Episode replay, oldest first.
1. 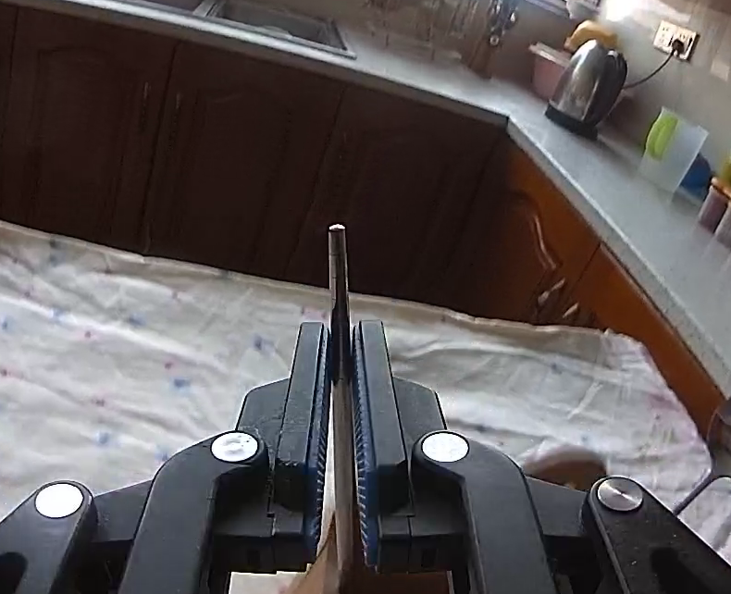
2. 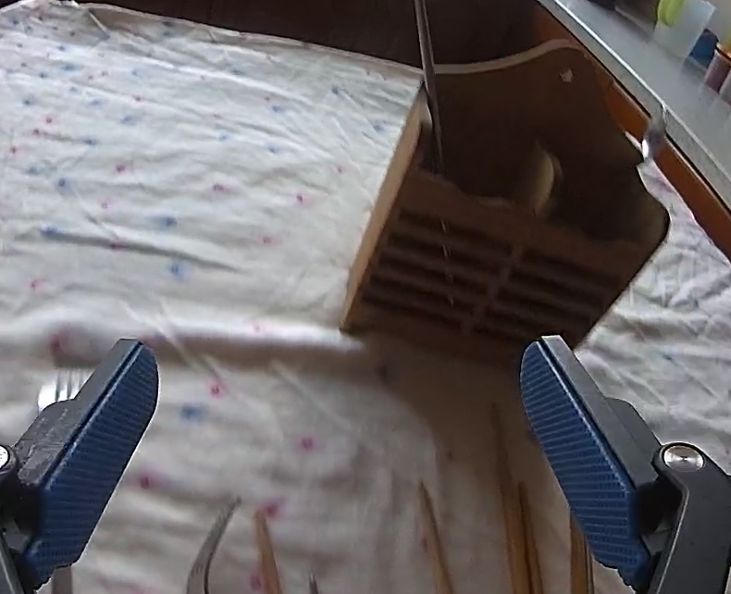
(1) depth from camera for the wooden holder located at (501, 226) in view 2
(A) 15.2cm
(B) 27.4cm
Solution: B
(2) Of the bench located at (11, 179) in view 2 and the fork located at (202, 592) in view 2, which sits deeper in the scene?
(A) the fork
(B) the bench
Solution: B
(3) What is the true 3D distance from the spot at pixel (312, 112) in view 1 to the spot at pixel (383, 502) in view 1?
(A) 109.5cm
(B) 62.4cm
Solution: A
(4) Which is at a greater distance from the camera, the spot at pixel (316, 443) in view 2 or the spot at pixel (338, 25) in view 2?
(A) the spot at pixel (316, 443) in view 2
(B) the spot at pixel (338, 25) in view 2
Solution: B
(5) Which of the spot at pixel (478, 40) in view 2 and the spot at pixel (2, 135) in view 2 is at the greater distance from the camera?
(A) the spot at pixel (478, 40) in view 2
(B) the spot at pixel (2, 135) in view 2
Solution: A
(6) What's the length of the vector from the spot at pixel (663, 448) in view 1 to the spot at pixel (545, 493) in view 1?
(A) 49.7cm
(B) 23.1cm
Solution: A
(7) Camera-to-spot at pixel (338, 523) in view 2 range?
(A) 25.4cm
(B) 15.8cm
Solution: A
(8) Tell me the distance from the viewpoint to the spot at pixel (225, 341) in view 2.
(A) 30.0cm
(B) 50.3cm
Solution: A
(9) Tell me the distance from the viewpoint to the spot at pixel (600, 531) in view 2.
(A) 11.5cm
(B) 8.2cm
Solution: B
